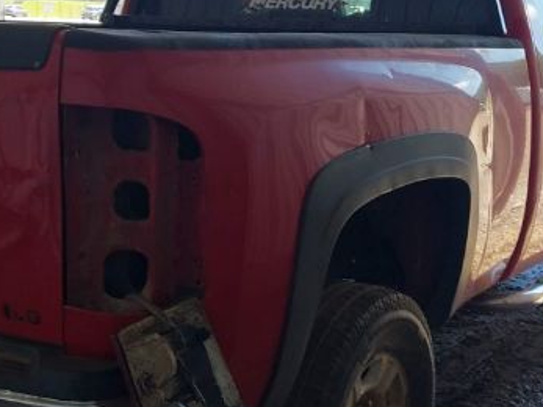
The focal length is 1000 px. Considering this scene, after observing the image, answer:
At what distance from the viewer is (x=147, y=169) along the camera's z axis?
2.05 meters

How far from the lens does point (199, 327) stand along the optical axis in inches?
82.5

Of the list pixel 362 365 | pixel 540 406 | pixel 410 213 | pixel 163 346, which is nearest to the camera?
pixel 163 346

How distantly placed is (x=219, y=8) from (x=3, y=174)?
2.55 metres

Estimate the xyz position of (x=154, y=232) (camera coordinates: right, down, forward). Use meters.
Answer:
(-0.24, 0.06, 2.07)

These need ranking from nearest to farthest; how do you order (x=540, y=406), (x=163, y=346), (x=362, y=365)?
(x=163, y=346), (x=362, y=365), (x=540, y=406)

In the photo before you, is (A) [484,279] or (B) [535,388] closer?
(A) [484,279]

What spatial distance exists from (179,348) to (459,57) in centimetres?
148

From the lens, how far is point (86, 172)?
6.67 ft

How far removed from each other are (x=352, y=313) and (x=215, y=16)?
2.19 meters

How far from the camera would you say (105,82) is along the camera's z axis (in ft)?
6.39

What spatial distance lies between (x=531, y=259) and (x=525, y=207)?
416 millimetres

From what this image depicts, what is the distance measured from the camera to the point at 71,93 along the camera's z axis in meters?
1.97

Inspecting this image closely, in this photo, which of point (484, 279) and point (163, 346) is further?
point (484, 279)

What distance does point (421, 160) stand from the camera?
2731mm

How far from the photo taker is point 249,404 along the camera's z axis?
90.9 inches

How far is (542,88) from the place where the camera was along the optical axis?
3690mm

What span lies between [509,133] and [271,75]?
1.43 meters

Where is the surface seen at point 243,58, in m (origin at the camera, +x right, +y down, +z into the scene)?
(-0.06, -0.31, 2.17)

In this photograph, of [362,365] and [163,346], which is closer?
[163,346]

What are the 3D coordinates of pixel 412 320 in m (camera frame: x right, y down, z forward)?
(0.40, 0.33, 2.86)

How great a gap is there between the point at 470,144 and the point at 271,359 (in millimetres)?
1121

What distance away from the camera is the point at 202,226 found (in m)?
2.12
